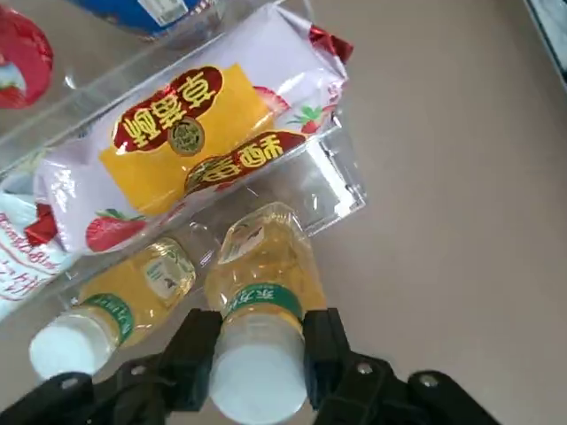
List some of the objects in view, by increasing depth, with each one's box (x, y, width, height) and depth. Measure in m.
1. white red snack bag: [35, 4, 317, 250], 0.162 m
2. red round package: [0, 6, 53, 103], 0.164 m
3. white red snack bag: [0, 189, 75, 131], 0.184 m
4. clear plastic tray: [0, 0, 270, 173], 0.323 m
5. clear plastic tray: [32, 114, 334, 189], 0.342 m

